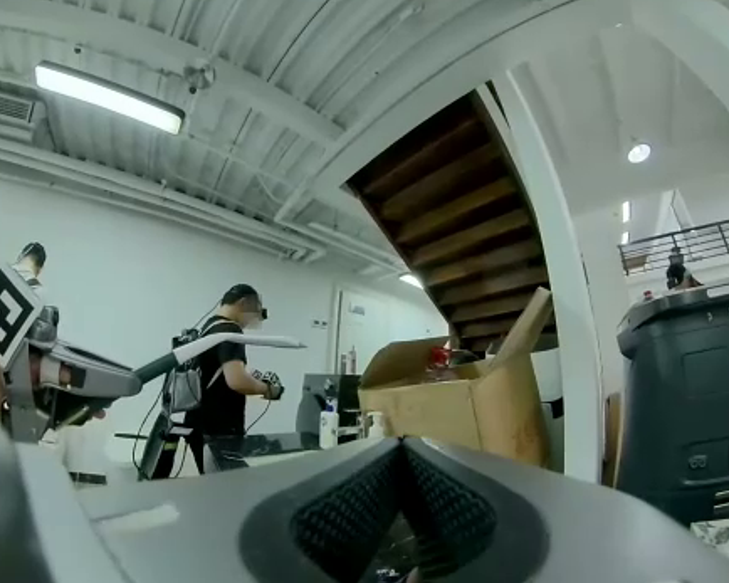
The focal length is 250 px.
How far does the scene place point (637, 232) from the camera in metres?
3.532

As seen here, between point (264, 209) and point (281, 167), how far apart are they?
2.388ft

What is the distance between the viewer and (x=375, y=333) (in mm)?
3666

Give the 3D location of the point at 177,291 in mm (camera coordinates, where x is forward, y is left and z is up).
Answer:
(2320, 1873, 32)

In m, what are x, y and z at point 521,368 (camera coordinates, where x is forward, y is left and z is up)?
(0.756, -0.545, -0.267)

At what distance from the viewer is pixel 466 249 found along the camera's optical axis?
2.078 m

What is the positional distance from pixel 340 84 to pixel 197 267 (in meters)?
2.147

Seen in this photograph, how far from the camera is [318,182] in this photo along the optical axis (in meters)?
2.025

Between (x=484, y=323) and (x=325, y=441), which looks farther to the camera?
(x=484, y=323)

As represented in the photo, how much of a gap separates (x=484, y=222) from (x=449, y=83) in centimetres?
108.1

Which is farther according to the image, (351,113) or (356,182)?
(356,182)

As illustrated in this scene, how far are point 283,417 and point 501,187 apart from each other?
10.000 feet

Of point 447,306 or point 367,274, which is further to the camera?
point 367,274

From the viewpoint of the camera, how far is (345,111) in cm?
165.9

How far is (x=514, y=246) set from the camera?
6.121 ft

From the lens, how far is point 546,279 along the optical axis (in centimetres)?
179.3

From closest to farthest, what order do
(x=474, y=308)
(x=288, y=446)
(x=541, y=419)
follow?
(x=541, y=419) < (x=288, y=446) < (x=474, y=308)

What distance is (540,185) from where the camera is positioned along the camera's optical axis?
0.766 meters

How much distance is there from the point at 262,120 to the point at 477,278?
2.251m

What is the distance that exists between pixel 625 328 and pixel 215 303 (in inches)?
122.02

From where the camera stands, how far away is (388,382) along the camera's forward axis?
42.18 inches

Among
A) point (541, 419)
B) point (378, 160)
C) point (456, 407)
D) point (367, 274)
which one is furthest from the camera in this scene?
point (367, 274)

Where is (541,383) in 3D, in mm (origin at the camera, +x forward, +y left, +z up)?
(1120, -958, -497)
